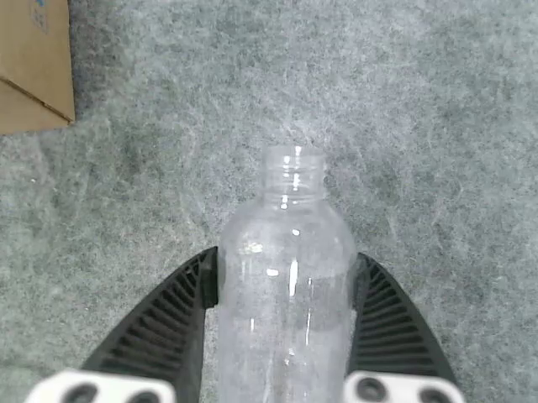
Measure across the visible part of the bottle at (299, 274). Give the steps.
Physical size: about 4.7 cm
Edges: (218, 273), (351, 275)
Apparent size = sqrt((351 - 218)^2 + (275 - 273)^2) = 133 px
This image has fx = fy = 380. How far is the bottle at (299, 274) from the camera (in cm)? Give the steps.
Distance = focal length * physical size / apparent size = 380 * 4.7 / 133 = 13.4 cm
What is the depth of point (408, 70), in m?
0.184
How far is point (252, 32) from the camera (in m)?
0.187
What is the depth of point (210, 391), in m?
0.164
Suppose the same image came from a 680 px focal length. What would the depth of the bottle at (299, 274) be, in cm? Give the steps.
Distance = focal length * physical size / apparent size = 680 * 4.7 / 133 = 24.0 cm
